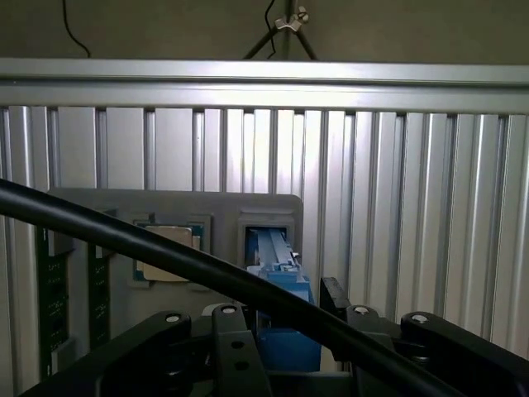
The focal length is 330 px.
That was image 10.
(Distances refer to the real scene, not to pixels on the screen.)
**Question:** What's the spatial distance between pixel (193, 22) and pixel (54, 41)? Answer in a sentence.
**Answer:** My estimate is 470 mm.

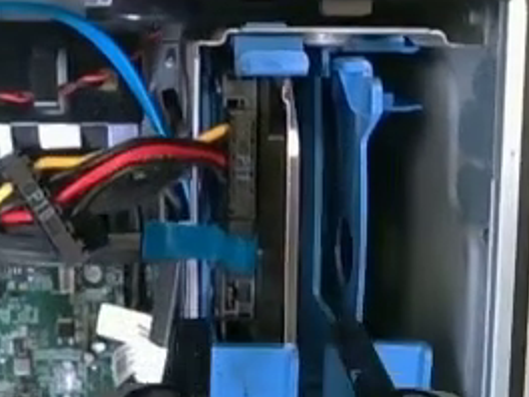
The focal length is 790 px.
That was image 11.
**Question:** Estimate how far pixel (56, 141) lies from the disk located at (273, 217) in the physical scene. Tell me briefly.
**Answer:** 79 mm or so.

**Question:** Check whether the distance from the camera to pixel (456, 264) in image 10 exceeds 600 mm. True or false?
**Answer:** false

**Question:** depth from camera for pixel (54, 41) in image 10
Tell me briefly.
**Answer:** Approximately 1073 mm.

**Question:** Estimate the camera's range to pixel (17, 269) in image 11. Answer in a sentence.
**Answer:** It's about 320 mm away.

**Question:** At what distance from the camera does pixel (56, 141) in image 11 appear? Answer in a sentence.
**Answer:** I'd say 233 mm.

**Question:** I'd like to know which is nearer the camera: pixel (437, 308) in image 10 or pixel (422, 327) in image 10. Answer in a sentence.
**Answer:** Pixel (422, 327) in image 10 is nearer the lens.

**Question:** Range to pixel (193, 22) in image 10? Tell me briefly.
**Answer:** Close to 1065 mm.

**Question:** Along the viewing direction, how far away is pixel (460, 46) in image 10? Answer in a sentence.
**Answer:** I'd estimate 1067 mm.

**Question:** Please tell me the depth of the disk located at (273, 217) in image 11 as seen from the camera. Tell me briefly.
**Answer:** 193 mm or so.

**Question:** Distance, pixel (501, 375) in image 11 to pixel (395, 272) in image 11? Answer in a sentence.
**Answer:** I'd say 60 mm.

